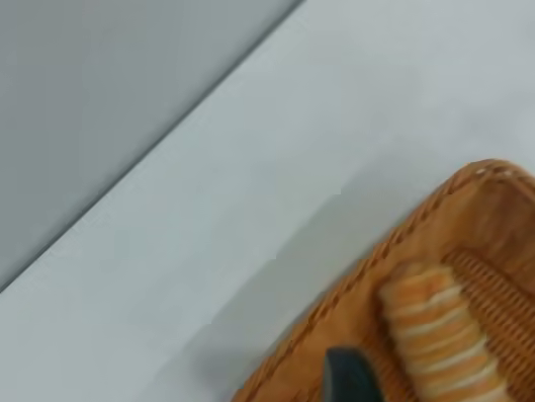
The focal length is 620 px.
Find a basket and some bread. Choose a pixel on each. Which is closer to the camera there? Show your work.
Basket: at (472, 227), depth ≈ 50.3 cm
Bread: at (459, 385), depth ≈ 45.5 cm
Comparison: 45.5 < 50.3
Answer: bread
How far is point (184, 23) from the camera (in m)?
0.528
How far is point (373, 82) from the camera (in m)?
0.576
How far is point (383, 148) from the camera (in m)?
0.561
